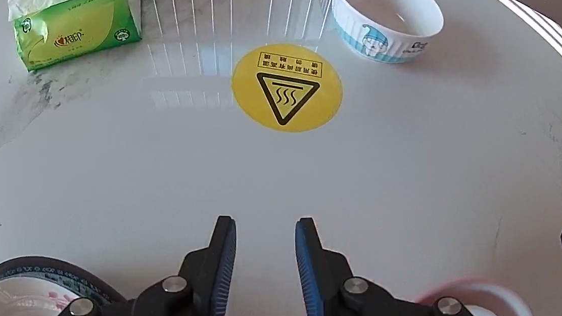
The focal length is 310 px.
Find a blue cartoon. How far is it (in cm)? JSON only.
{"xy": [374, 43], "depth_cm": 24.9}
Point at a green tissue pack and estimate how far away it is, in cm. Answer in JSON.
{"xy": [82, 8], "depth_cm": 22.8}
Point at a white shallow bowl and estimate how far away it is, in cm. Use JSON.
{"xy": [385, 17], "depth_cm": 31.2}
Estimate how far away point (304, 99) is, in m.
0.26
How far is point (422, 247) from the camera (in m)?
0.21
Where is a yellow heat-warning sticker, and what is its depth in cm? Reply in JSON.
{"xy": [284, 86], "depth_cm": 27.0}
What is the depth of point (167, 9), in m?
0.31
